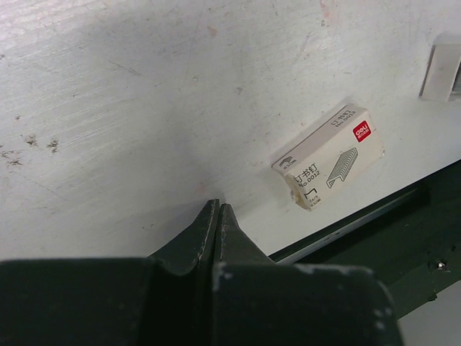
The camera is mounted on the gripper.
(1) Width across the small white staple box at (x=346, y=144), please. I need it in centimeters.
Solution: ~3.2 cm.
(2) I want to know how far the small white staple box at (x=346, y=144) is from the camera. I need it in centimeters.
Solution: ~14.1 cm.
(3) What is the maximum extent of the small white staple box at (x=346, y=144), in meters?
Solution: ~0.052 m.
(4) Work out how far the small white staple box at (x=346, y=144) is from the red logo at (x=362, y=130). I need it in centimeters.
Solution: ~1.1 cm.
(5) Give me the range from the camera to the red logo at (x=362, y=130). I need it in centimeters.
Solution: ~14.0 cm.
